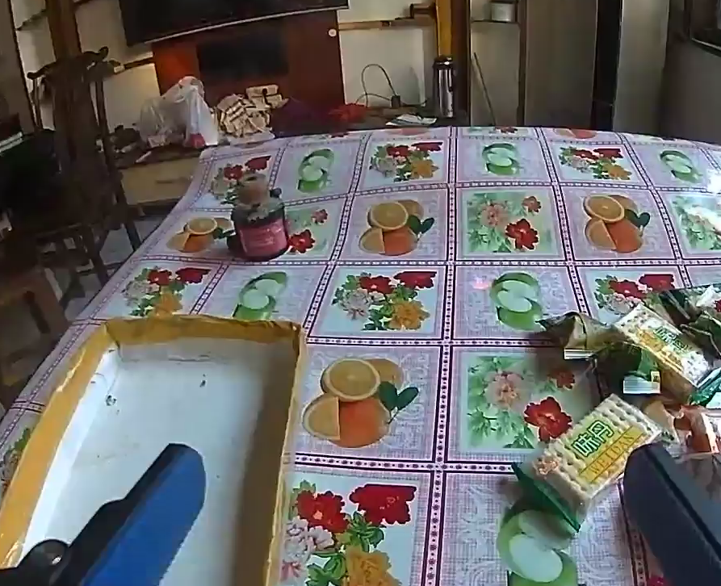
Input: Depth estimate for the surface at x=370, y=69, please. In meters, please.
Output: 2.362 meters
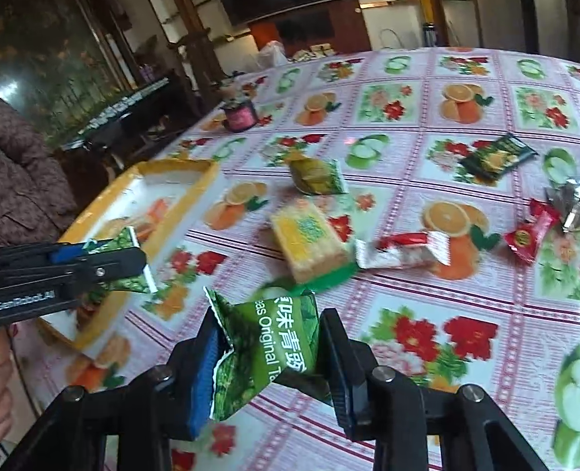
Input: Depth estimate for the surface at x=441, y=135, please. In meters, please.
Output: 0.341 meters
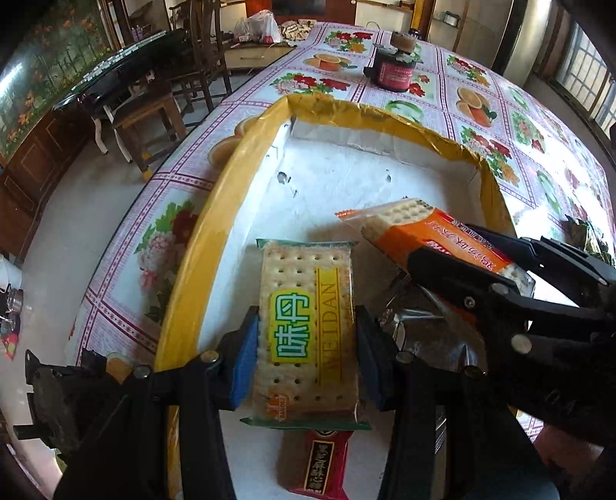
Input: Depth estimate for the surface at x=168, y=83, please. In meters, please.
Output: 0.888 meters
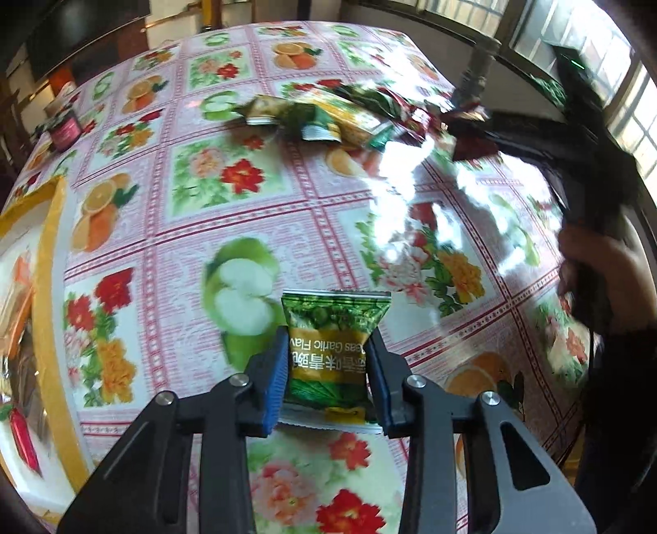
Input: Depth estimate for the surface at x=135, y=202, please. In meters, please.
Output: 0.159 meters
